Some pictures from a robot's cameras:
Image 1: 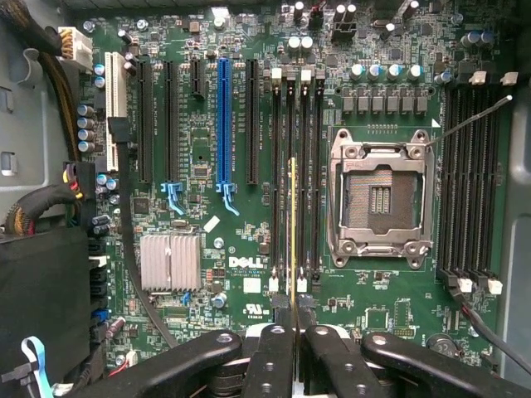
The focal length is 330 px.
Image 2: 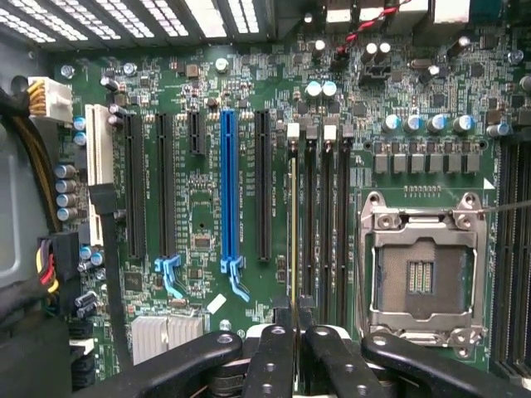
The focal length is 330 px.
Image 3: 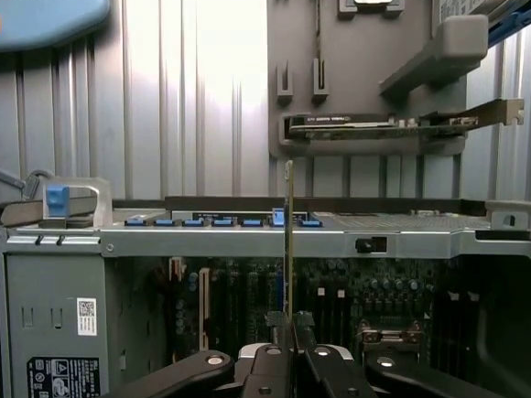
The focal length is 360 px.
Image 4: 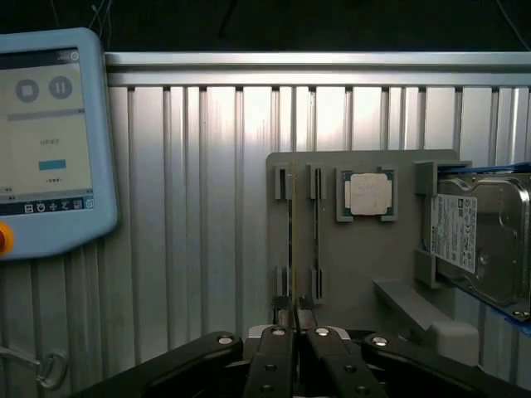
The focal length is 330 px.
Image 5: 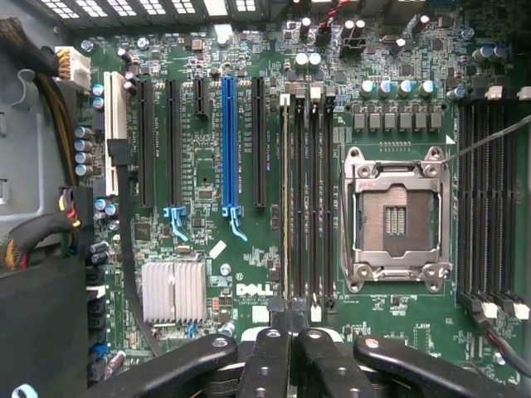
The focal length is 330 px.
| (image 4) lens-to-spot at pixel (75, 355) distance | 38.1 cm. |
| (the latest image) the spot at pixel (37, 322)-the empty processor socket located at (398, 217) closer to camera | The spot at pixel (37, 322). |
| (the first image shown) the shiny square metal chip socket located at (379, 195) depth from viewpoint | 24.0 cm. |
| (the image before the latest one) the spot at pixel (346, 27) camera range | 111.7 cm. |
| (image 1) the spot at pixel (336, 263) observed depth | 24.8 cm. |
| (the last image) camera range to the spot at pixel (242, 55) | 23.3 cm. |
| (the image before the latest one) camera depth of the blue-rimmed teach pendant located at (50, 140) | 33.3 cm. |
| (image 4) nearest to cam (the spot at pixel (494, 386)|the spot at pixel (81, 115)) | The spot at pixel (494, 386). |
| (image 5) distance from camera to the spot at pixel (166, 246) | 24.1 cm. |
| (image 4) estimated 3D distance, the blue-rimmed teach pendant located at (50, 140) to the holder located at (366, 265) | 36.0 cm. |
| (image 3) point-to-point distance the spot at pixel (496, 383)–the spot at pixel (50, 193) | 42.8 cm. |
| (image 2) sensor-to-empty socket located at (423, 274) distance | 19.7 cm. |
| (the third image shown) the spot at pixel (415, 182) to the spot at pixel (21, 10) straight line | 43.5 cm. |
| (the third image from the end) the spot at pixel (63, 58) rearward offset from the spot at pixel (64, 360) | 14.9 cm. |
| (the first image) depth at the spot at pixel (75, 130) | 24.7 cm. |
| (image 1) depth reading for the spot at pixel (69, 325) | 21.5 cm. |
